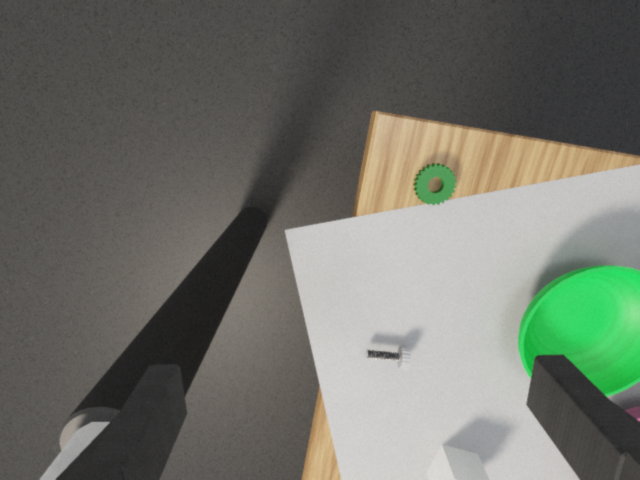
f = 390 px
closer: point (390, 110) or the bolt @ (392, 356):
the bolt @ (392, 356)
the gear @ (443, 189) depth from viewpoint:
30.1 centimetres
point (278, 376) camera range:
130.3 centimetres
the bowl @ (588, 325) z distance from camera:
34.1 centimetres
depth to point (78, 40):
99.6 centimetres
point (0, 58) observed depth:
100.9 centimetres
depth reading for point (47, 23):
98.4 centimetres
